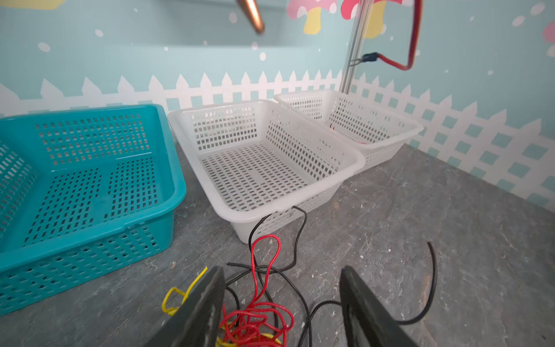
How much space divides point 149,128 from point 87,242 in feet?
1.108

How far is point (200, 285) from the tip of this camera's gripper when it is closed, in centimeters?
3.6

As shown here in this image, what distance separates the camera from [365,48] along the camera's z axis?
29.03 inches

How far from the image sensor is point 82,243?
179 millimetres

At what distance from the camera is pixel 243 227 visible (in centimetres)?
26.0

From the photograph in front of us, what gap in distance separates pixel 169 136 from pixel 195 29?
293 millimetres

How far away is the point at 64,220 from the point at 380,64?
36.12 inches

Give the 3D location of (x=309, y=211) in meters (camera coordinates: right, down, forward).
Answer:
(0.053, 0.079, 0.369)

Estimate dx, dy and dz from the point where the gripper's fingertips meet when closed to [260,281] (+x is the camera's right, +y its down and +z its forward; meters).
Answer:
(-0.028, 0.094, 0.168)

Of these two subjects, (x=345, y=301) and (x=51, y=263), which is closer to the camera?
(x=345, y=301)

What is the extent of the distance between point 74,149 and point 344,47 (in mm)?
856

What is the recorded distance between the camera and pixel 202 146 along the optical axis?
1.572 feet

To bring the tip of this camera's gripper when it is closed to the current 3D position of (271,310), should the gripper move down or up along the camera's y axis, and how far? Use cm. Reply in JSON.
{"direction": "down", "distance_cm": 10.8}

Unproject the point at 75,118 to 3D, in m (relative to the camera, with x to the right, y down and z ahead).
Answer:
(-0.410, -0.090, 0.386)

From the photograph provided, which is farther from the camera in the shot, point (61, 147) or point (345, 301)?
point (61, 147)

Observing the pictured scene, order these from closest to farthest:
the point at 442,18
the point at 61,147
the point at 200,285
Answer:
the point at 200,285
the point at 61,147
the point at 442,18

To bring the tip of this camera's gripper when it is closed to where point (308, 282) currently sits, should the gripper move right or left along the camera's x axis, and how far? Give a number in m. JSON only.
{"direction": "right", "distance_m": 0.039}

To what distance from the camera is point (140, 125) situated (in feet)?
1.461

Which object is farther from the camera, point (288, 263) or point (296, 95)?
point (296, 95)

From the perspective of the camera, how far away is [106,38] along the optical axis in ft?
1.292

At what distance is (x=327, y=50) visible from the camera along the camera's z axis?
2.330 ft

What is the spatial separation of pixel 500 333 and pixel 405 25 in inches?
28.82

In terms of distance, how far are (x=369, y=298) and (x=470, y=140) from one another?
0.712 meters

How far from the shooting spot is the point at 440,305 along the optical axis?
0.259 meters

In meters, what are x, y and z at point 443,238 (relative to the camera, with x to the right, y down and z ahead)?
(0.291, 0.120, 0.348)

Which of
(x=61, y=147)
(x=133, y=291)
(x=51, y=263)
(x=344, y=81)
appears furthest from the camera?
(x=344, y=81)

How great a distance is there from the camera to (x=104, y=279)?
0.251 meters
